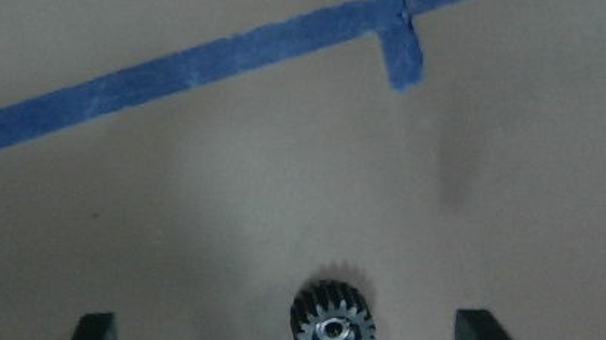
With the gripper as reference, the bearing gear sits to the right.
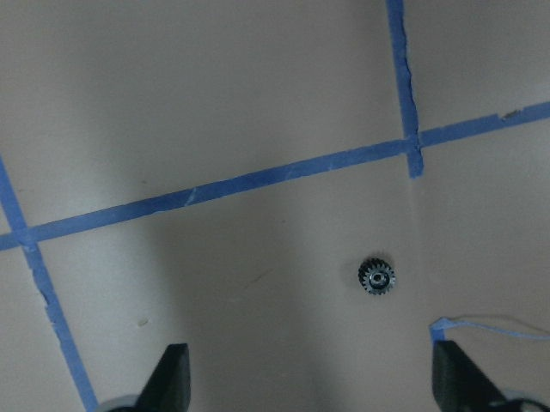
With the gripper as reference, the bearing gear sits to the right.
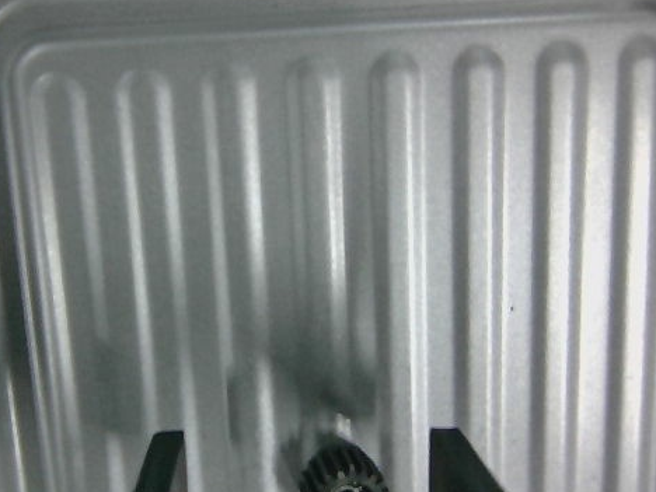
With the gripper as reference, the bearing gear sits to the right.
